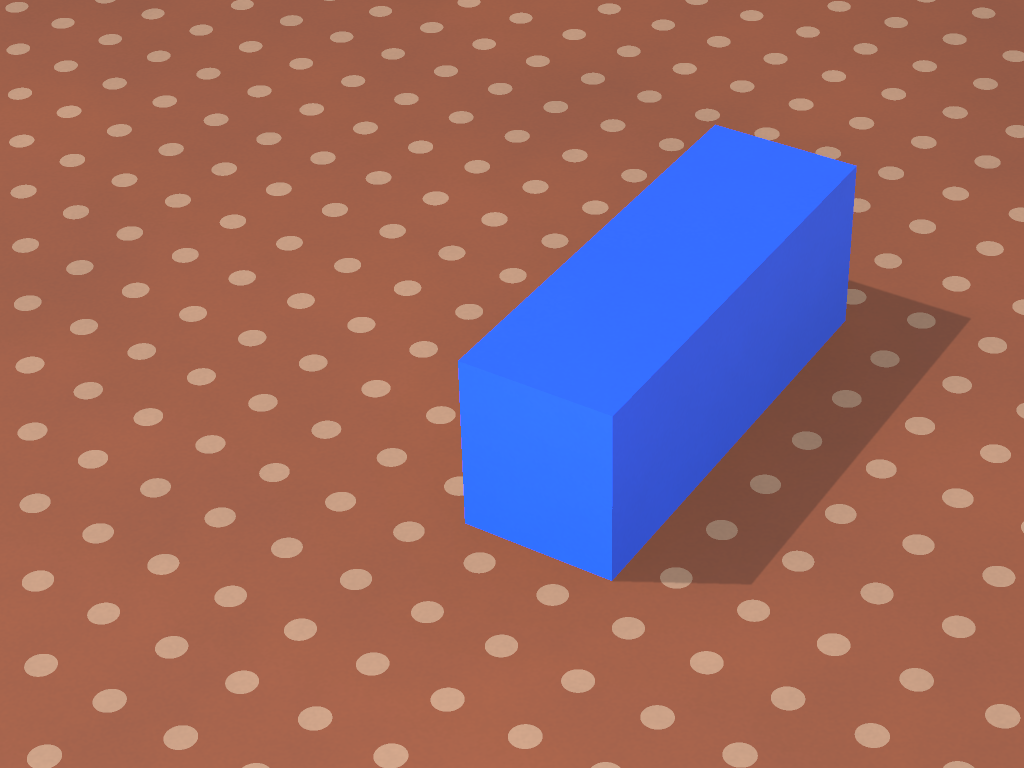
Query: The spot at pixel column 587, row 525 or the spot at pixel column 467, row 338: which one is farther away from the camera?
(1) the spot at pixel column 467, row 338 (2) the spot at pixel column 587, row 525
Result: 1
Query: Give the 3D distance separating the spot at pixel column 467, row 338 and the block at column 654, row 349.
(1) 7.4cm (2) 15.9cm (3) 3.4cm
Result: 1
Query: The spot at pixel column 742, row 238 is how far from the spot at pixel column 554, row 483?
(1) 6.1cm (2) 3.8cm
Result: 1
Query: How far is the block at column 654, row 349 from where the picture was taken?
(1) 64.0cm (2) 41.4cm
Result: 2
